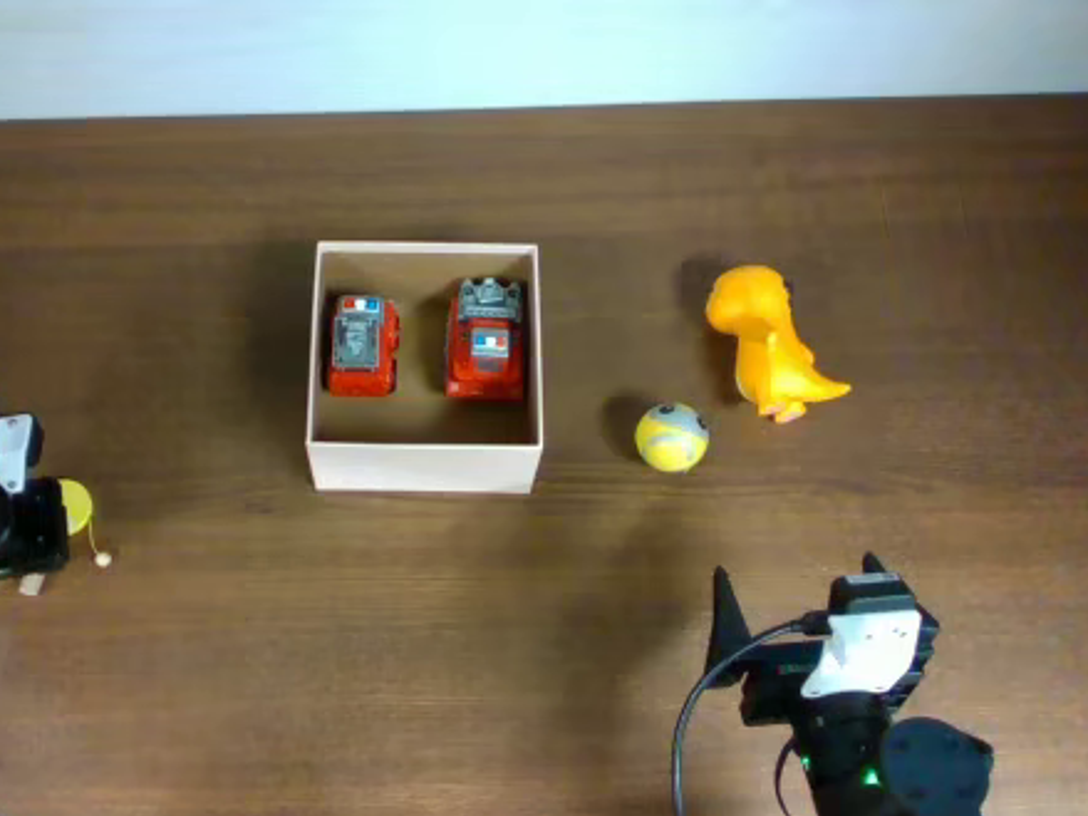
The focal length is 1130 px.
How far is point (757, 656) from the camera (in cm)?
70.7
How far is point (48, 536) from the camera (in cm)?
83.7
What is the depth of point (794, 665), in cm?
70.1
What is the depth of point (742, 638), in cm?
71.5
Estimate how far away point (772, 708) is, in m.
0.72
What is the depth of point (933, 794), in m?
0.58
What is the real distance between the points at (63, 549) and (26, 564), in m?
0.03
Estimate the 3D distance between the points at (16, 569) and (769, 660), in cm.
53.3
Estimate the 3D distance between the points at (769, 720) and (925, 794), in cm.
15.9
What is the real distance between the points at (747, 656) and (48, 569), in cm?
50.4
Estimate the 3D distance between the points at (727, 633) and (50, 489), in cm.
49.6
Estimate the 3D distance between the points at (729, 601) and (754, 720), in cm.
7.8
